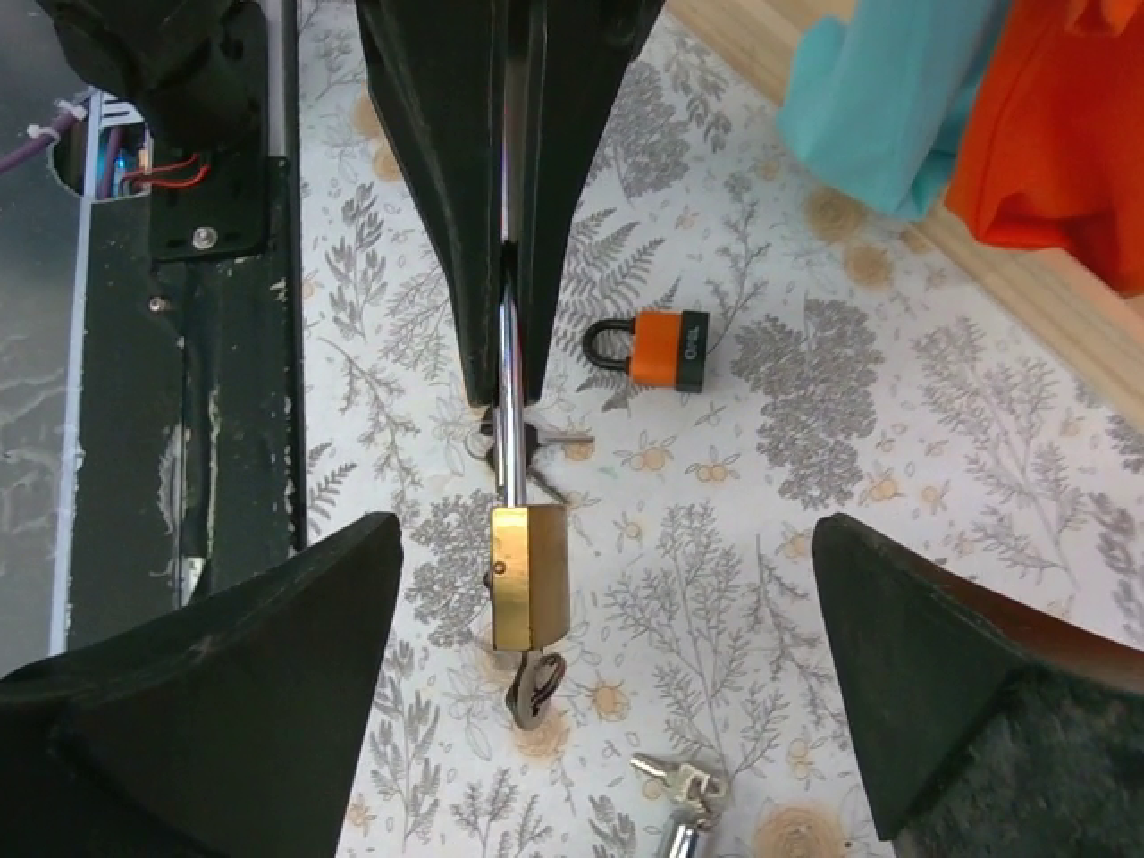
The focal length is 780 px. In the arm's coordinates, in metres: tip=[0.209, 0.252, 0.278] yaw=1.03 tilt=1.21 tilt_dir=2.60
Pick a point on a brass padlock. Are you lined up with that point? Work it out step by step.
Brass padlock: at (528, 535)
Going straight down, the gripper lands at: (613, 643)
Gap right in the picture ≈ -0.015 m
Gap up in the picture ≈ -0.003 m
Picture right, in the arm's axes = (cos(yaw), sin(yaw)) = (cos(1.03), sin(1.03)) = (0.515, 0.857)
Picture up, in the arm's axes = (-sin(yaw), cos(yaw)) = (-0.857, 0.515)
Move = gap right * picture right + gap up * picture up = -0.015 * (0.515, 0.857) + (-0.003) * (-0.857, 0.515) = (-0.005, -0.014) m
Target = tip + move = (0.209, 0.252) + (-0.005, -0.014) = (0.204, 0.238) m
Length of the move = sqrt((-0.005)^2 + (-0.014)^2) = 0.015 m
Lined up (within 0.02 m)? 0.015 < 0.02, so yes
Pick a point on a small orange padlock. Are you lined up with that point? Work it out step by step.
Small orange padlock: at (669, 349)
Going straight down, the gripper lands at: (613, 643)
Gap right in the picture ≈ 0.031 m
Gap up in the picture ≈ 0.160 m
Picture right, in the arm's axes = (cos(yaw), sin(yaw)) = (cos(1.03), sin(1.03)) = (0.515, 0.857)
Picture up, in the arm's axes = (-sin(yaw), cos(yaw)) = (-0.857, 0.515)
Move = gap right * picture right + gap up * picture up = 0.031 * (0.515, 0.857) + 0.160 * (-0.857, 0.515) = (-0.121, 0.109) m
Target = tip + move = (0.209, 0.252) + (-0.121, 0.109) = (0.088, 0.361) m
Length of the move = sqrt((-0.121)^2 + 0.109^2) = 0.163 m
Lined up (within 0.02 m)? 0.163 >= 0.02, so no
